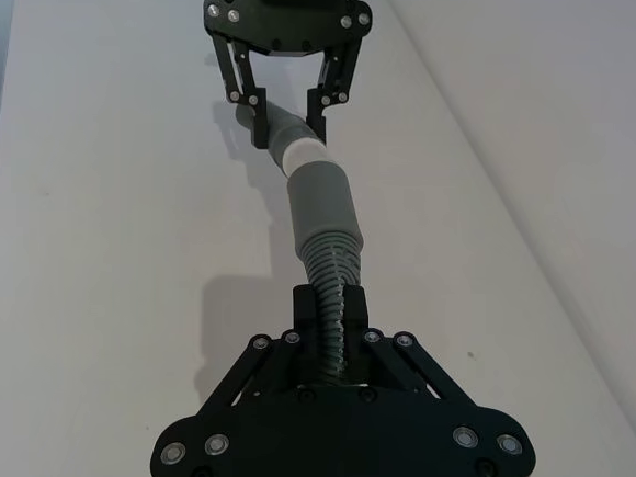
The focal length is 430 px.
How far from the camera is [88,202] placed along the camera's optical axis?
291mm

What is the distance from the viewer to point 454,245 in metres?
0.450

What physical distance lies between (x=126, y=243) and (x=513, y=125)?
50.5 centimetres

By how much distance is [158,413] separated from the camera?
0.762ft

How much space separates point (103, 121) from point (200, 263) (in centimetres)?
14.5

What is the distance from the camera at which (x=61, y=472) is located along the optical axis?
0.665 feet

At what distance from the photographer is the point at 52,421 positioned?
21.2 centimetres

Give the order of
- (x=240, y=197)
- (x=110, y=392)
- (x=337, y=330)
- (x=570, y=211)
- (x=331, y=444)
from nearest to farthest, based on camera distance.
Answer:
(x=331, y=444) < (x=337, y=330) < (x=110, y=392) < (x=240, y=197) < (x=570, y=211)

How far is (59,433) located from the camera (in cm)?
21.1

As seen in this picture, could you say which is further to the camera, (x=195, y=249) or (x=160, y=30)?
(x=160, y=30)

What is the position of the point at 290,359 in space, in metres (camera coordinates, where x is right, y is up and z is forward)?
(-0.009, -0.040, 0.143)

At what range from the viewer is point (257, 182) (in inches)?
14.07

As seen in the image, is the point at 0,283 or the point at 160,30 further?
the point at 160,30

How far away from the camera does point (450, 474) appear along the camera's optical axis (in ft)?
0.318

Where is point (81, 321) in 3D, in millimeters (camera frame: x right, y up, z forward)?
(-136, -48, 244)

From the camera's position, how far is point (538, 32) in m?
0.536

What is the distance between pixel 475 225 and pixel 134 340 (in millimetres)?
370

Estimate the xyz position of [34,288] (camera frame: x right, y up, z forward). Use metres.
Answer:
(-0.165, -0.029, 0.246)

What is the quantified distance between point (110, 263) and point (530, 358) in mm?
362

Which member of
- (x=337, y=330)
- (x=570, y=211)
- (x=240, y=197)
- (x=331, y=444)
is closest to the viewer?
(x=331, y=444)

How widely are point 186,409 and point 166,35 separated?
358 mm

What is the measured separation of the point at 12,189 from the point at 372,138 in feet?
1.155

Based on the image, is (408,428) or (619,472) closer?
(408,428)
